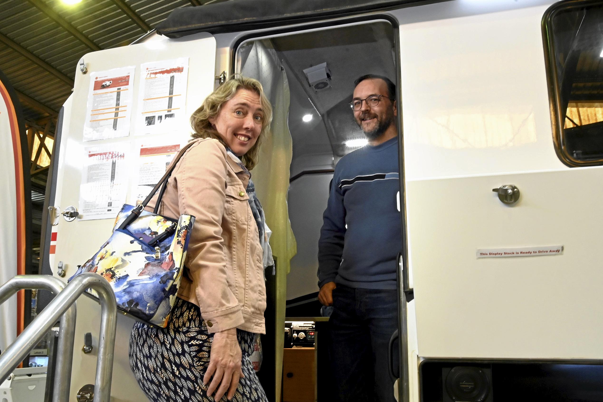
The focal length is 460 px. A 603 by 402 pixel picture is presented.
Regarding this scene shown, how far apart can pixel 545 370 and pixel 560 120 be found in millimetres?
981

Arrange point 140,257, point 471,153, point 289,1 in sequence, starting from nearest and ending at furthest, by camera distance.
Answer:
point 140,257 → point 471,153 → point 289,1

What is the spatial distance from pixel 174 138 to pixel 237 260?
1.08m

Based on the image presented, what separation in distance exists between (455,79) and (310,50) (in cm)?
176

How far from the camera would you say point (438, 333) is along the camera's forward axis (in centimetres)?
158

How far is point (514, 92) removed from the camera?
76.9 inches

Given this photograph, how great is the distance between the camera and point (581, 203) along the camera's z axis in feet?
5.02

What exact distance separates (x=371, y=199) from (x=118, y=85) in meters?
1.64

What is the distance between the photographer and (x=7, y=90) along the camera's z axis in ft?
8.95

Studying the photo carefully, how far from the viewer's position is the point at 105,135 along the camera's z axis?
2.46 m

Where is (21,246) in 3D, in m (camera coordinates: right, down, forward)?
(-1.59, 0.26, 2.63)

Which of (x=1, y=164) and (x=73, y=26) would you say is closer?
(x=1, y=164)

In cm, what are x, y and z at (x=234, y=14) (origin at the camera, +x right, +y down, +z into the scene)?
(-34, -95, 237)

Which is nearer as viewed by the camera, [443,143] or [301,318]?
[443,143]

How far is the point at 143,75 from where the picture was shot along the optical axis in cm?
248

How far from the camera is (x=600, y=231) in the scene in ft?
4.98

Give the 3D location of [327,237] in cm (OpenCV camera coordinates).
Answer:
(18, 26, 329)

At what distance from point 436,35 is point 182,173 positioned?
1.35 m

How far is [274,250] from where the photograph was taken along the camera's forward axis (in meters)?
3.03

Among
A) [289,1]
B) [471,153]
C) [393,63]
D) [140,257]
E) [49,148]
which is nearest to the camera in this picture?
[140,257]

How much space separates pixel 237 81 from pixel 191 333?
1.06 metres

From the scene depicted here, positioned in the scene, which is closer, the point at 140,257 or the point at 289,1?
the point at 140,257

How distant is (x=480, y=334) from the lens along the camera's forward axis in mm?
1548
